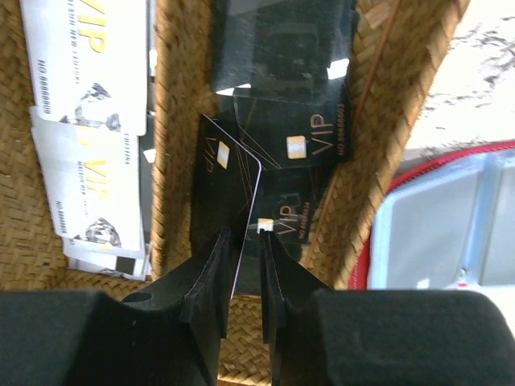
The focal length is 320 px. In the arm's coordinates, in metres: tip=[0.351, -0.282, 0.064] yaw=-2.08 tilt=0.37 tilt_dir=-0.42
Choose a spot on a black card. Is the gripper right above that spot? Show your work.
Black card: pixel (228, 172)
Going straight down, the gripper lands at: (247, 226)
Offset right in the image ≈ -0.010 m
Offset up in the image ≈ 0.023 m
Image right, in the arm's axes = (cos(yaw), sin(yaw)) = (cos(-2.08), sin(-2.08)) = (-0.487, -0.873)
Image up, in the arm's axes = (-sin(yaw), cos(yaw)) = (0.873, -0.487)
Move = offset right * image right + offset up * image up = -0.010 * (-0.487, -0.873) + 0.023 * (0.873, -0.487) = (0.025, -0.002) m
Target = tip + move = (0.351, -0.282) + (0.025, -0.002) = (0.376, -0.284) m
Distance to move = sqrt(0.025^2 + (-0.002)^2) = 0.025 m
Lined up (within 0.02 m)? 0.025 >= 0.02, so no
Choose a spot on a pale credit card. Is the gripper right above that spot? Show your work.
Pale credit card: pixel (86, 44)
Going straight down, the gripper lands at: (247, 226)
Offset right in the image ≈ -0.073 m
Offset up in the image ≈ 0.081 m
Image right, in the arm's axes = (cos(yaw), sin(yaw)) = (cos(-2.08), sin(-2.08)) = (-0.487, -0.873)
Image up, in the arm's axes = (-sin(yaw), cos(yaw)) = (0.873, -0.487)
Move = offset right * image right + offset up * image up = -0.073 * (-0.487, -0.873) + 0.081 * (0.873, -0.487) = (0.106, 0.024) m
Target = tip + move = (0.351, -0.282) + (0.106, 0.024) = (0.457, -0.258) m
Distance to move = sqrt(0.106^2 + 0.024^2) = 0.109 m
Lined up (within 0.02 m)? 0.109 >= 0.02, so no
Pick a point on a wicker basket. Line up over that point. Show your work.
Wicker basket: pixel (403, 36)
Going straight down, the gripper lands at: (247, 226)
Offset right in the image ≈ 0.061 m
Offset up in the image ≈ 0.085 m
Image right, in the arm's axes = (cos(yaw), sin(yaw)) = (cos(-2.08), sin(-2.08)) = (-0.487, -0.873)
Image up, in the arm's axes = (-sin(yaw), cos(yaw)) = (0.873, -0.487)
Move = offset right * image right + offset up * image up = 0.061 * (-0.487, -0.873) + 0.085 * (0.873, -0.487) = (0.044, -0.095) m
Target = tip + move = (0.351, -0.282) + (0.044, -0.095) = (0.395, -0.377) m
Distance to move = sqrt(0.044^2 + (-0.095)^2) = 0.105 m
Lined up to begin with (within 0.02 m)? 0.105 >= 0.02, so no
